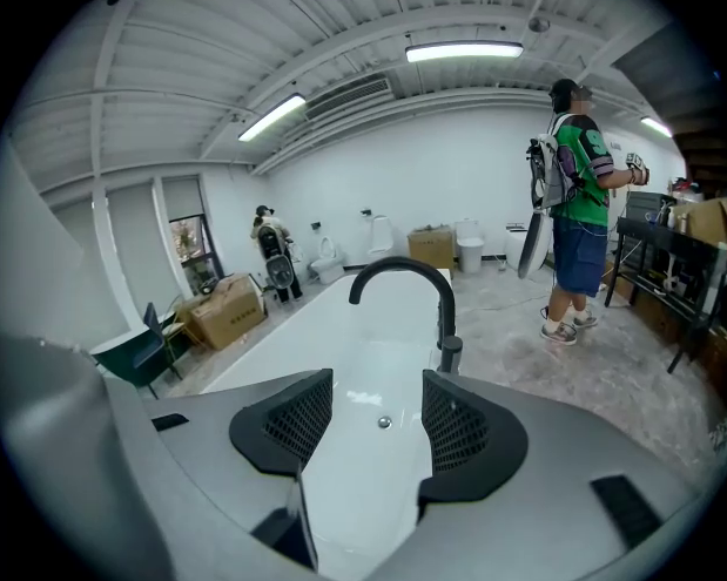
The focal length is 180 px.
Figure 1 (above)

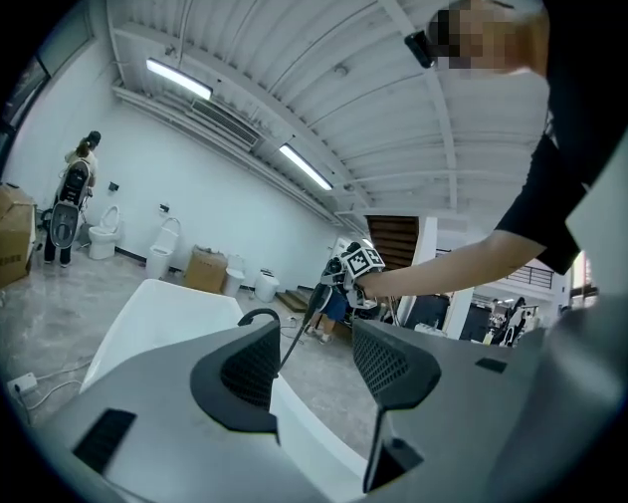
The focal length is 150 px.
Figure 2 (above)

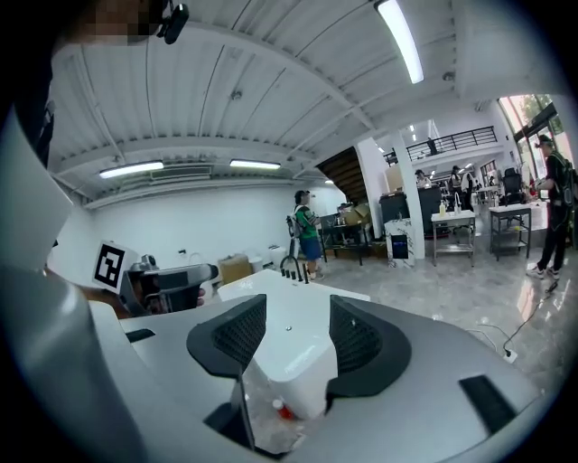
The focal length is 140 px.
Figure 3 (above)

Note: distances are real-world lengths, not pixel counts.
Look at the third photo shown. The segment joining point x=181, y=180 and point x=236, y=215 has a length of 169 cm.
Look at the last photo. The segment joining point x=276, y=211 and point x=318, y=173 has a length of 212 cm.
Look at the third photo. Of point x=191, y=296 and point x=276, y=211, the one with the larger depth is point x=276, y=211.
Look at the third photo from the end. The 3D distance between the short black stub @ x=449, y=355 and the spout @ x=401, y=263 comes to 16 cm.
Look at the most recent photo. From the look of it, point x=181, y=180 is 240 cm from the camera.
